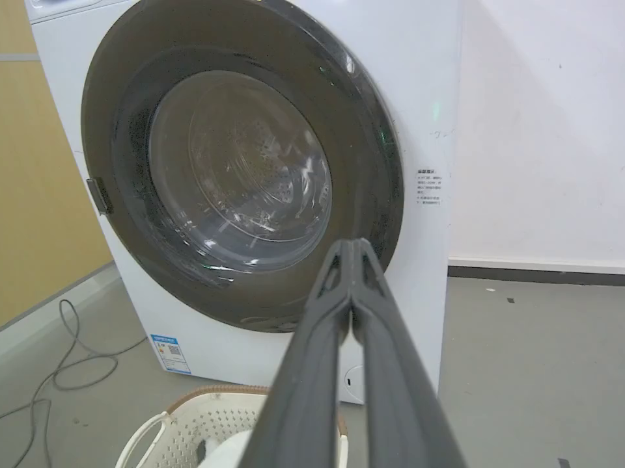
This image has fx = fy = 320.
Query: Compared with point 258,316, is point 261,356 closer to the camera? True or false?
Result: False.
Query: Compared with point 363,152, is point 77,101 closer to the camera? True or false?
Result: False.
Query: Compared with point 102,268, is point 188,401 closer to the camera? True or false?
Result: True.
